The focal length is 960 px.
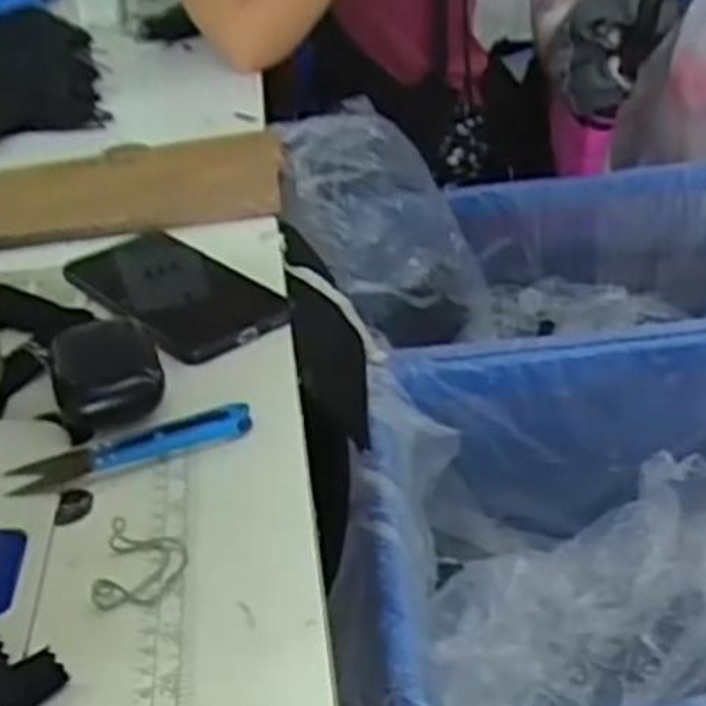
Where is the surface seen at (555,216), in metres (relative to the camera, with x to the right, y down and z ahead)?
(0.257, -0.172, 1.226)

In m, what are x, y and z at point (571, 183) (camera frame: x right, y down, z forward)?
(0.275, -0.212, 1.217)

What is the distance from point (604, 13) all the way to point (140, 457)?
3.083ft

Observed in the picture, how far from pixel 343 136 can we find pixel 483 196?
0.384 meters

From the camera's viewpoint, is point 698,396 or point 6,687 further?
point 698,396

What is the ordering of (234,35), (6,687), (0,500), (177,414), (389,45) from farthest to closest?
1. (389,45)
2. (234,35)
3. (177,414)
4. (0,500)
5. (6,687)

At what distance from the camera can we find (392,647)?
1.852 feet

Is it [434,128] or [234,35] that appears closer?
[234,35]

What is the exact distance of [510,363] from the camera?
83.8 centimetres

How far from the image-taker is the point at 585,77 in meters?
1.208

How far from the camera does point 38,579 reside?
38.8cm

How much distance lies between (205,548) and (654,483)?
0.426m

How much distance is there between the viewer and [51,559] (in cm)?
40.1

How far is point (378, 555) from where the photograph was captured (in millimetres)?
634

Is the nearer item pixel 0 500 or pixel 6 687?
pixel 6 687

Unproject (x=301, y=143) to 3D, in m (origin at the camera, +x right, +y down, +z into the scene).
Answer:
(-0.045, -0.184, 0.856)

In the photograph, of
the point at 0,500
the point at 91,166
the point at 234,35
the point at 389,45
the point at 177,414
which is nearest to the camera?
the point at 0,500

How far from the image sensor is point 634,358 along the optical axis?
840mm

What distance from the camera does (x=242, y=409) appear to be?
47.1 cm

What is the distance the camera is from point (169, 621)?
0.364m

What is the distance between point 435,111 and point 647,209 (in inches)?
11.67

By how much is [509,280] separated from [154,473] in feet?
2.833
